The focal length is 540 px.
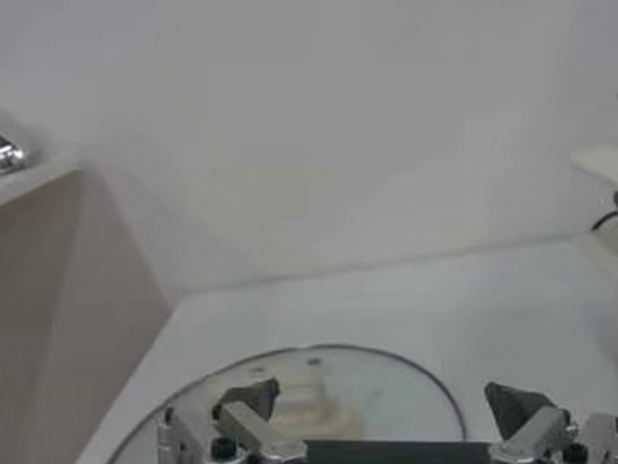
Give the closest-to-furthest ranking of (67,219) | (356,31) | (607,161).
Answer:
(607,161), (356,31), (67,219)

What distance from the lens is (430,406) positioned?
16.79 inches

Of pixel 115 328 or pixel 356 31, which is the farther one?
pixel 115 328

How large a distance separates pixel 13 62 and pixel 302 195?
0.37 m

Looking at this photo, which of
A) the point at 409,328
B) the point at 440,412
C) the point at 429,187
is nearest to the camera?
the point at 440,412

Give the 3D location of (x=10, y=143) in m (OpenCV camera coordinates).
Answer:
(-0.328, -0.097, 0.630)

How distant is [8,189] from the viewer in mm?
560

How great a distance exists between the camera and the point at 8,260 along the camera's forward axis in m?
0.76

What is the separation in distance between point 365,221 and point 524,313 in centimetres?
23.7

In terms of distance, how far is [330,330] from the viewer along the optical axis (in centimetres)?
57.5

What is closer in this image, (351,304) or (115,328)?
(351,304)

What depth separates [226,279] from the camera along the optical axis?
0.74 metres

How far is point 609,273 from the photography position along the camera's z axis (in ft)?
1.04

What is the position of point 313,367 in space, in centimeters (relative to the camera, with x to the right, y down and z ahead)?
(0.6, 13.0, 51.1)

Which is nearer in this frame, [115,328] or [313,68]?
[313,68]

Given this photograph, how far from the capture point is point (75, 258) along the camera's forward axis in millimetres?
754

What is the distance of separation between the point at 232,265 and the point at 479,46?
1.344 ft

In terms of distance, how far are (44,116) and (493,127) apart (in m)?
0.54

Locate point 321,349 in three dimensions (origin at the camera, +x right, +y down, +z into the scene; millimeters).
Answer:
(14, 120, 541)

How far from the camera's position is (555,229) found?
654mm

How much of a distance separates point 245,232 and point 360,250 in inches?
5.98

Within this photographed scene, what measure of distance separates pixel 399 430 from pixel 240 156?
393 mm

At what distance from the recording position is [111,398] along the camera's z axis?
0.83m
